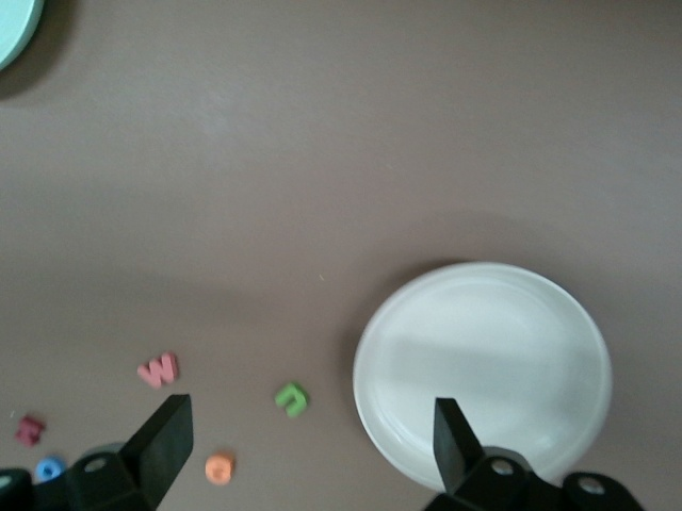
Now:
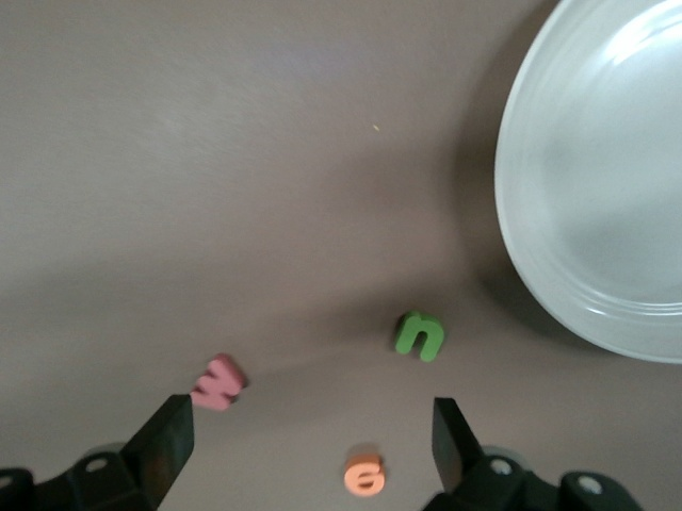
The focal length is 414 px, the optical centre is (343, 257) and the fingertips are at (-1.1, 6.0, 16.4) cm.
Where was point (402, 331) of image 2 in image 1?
[282, 392]
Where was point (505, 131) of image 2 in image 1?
[377, 322]
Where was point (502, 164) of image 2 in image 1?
[368, 342]
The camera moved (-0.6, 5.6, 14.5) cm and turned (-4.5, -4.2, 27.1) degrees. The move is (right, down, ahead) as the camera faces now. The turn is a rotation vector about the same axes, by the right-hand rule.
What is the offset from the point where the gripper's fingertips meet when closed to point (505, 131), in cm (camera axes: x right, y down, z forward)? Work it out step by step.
Same point in image 1: (377, 322)
Lens distortion: small
Without the rotation = (377, 322) rotated by (4.5, 4.2, -27.1) degrees = (425, 261)
Parallax in y = 261 − 131 = 130 px
Pixels from centre = 261 − 257 = 4 px
Depth = (focal length × move down − pixels from centre × move ahead) ÷ parallax = (414 × 5.6 − 4 × 14.5) ÷ 130 = (2318.4 − 58) ÷ 130 = 2260.4 ÷ 130 = 17.4 cm
Right of the camera = (x − centre x) × depth ÷ focal length = (505 − 343) × 17.4 ÷ 414 = 6.8 cm
Down from the camera = (y − centre y) × depth ÷ focal length = (131 − 257) × 17.4 ÷ 414 = -5.3 cm
From the fingertips = (right, down, depth) − fingertips = (6.8, -5.3, 17.4) − (-1.1, 6.0, 16.4) = (7.9, -11.3, 1.0) cm
Between the fingers? no
